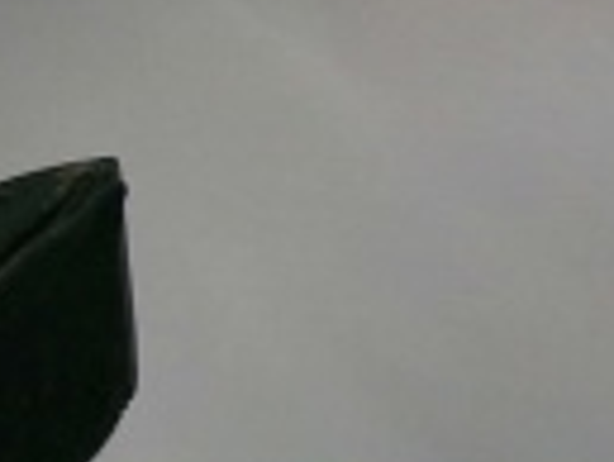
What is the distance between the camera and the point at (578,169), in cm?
23.5 cm

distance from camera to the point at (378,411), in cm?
21.2 cm

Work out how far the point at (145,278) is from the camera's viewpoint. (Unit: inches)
9.8 in

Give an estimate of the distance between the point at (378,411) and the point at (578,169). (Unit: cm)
7.3 cm

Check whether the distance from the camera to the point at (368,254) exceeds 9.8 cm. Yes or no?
yes

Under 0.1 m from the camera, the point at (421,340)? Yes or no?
no

